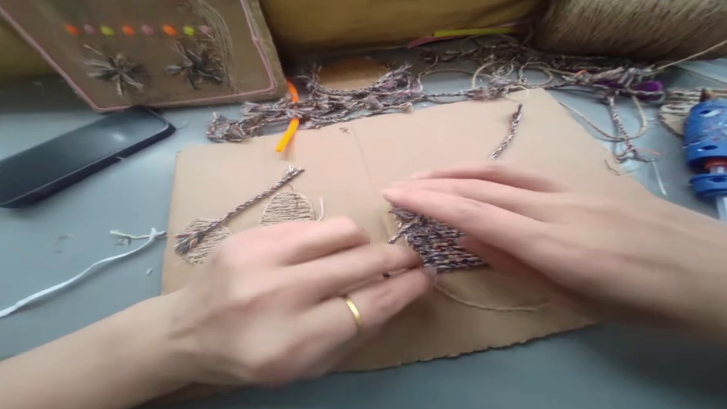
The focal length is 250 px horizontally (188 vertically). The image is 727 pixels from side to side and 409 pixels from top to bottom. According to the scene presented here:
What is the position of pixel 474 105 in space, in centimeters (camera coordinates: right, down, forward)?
(9.9, -11.7, 20.4)

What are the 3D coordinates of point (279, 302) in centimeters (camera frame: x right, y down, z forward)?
(-2.7, 4.2, 8.7)

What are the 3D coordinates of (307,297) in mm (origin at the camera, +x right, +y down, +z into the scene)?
(-19, 41, 91)

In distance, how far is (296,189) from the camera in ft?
0.605

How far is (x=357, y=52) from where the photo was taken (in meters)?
0.277

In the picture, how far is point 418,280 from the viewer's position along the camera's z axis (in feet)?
0.380

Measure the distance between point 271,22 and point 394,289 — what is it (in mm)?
315

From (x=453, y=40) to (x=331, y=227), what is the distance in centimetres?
32.4

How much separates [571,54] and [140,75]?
1.371ft

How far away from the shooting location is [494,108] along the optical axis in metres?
0.201

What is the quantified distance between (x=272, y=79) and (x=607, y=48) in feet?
1.026

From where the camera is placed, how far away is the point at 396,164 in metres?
0.187

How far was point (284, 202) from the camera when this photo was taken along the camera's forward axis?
0.592 feet

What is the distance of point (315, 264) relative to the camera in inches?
3.80

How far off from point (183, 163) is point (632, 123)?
38.5 cm

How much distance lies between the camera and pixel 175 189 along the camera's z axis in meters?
0.200

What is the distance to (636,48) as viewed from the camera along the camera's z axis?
0.190 metres
